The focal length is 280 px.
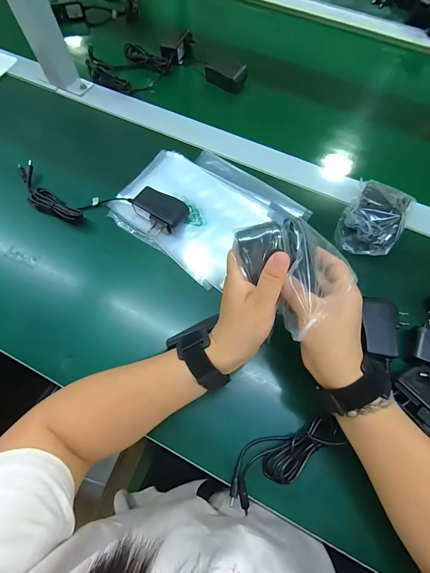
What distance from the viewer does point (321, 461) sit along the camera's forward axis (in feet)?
1.04

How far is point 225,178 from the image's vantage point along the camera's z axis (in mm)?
443

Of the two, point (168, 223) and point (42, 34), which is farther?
point (42, 34)

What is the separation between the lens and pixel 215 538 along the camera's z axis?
0.23 metres

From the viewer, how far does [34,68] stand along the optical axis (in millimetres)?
548

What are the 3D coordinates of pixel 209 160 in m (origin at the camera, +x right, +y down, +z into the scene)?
(-0.008, -0.203, 0.453)

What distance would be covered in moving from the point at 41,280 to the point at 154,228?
62.2 centimetres

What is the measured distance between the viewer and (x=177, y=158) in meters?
0.45

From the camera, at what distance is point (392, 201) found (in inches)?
14.84

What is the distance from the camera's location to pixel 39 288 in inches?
32.87

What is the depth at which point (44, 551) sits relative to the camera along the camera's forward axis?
0.582ft

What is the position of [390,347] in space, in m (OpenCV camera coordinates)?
(0.200, 0.069, 0.321)

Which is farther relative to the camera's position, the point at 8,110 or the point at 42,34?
the point at 8,110

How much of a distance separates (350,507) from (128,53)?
31.19 inches

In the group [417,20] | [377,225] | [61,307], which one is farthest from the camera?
[61,307]

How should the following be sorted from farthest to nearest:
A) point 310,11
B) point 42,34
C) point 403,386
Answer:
point 310,11
point 42,34
point 403,386

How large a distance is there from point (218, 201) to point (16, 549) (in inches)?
15.84

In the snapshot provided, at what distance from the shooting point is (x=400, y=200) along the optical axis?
0.39 m

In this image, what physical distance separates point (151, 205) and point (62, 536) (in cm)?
34.1

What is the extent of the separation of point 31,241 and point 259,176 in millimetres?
647

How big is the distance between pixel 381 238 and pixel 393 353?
0.14 metres

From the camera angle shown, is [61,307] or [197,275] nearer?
[197,275]

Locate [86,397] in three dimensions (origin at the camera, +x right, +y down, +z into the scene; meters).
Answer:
(-0.120, 0.103, 0.263)
